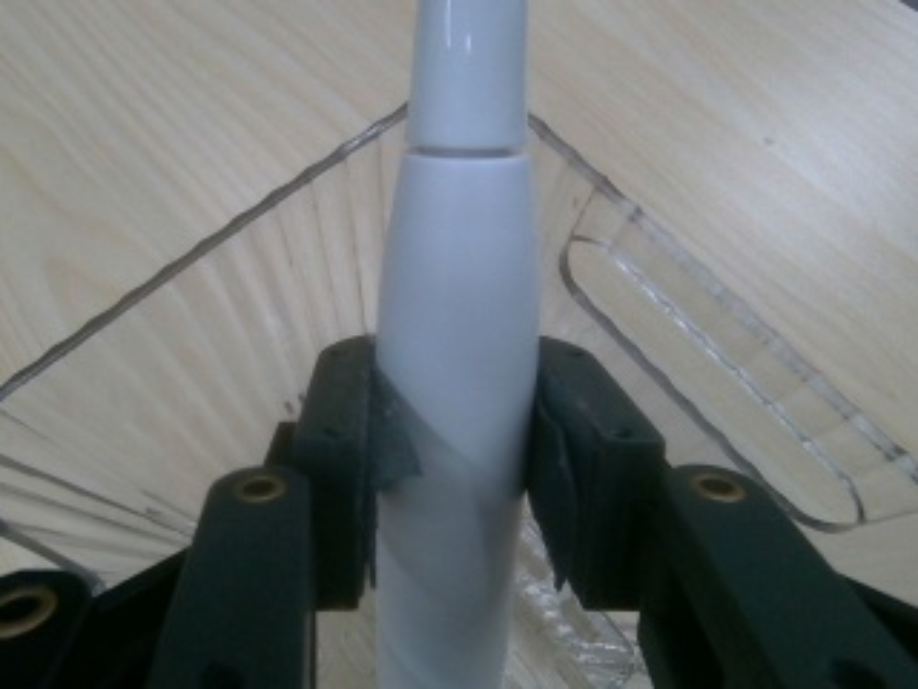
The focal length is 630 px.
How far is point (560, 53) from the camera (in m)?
0.261
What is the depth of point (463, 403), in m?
0.085
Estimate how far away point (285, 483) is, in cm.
7.0
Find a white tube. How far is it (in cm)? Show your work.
Pixel: (457, 279)
Edges: (377, 344), (535, 344)
Span in pixels = 535 - 377 = 158 px
Real span ≈ 2.2 cm
Depth = focal length * real span / span in pixels = 630 * 2.2 / 158 = 8.8 cm
